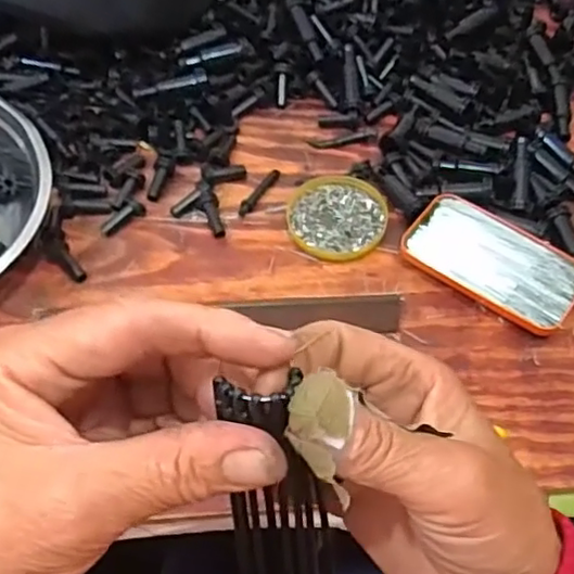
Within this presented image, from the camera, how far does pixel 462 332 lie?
51.5 centimetres

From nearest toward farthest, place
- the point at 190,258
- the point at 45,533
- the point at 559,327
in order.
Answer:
1. the point at 45,533
2. the point at 559,327
3. the point at 190,258

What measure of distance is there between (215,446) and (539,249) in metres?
0.43

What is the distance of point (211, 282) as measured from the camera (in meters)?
0.56

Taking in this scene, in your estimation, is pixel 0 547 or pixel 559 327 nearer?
pixel 0 547

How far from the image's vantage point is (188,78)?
65.5 cm

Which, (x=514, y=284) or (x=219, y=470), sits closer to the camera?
(x=219, y=470)

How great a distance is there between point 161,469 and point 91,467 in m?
0.02

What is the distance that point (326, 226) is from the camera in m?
0.58

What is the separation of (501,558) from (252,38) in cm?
60.2

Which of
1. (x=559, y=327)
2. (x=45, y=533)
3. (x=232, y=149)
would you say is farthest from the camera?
(x=232, y=149)

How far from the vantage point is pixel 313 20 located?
2.215ft

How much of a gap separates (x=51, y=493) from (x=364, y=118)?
0.53 metres

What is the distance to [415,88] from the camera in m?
0.66

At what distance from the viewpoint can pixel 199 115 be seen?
2.152 feet

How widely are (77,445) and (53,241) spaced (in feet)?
1.35

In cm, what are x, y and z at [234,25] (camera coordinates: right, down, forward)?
(-4.7, -25.0, 69.5)

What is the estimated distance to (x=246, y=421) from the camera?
0.636 ft

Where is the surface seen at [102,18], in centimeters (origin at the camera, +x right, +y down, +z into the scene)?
(-16.3, -23.8, 66.4)

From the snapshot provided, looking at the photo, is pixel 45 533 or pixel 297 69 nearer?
pixel 45 533

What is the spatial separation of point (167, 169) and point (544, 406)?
1.235 ft

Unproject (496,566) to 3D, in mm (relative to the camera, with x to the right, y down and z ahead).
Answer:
(65, 87, 196)

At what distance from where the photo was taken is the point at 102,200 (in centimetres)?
61.1
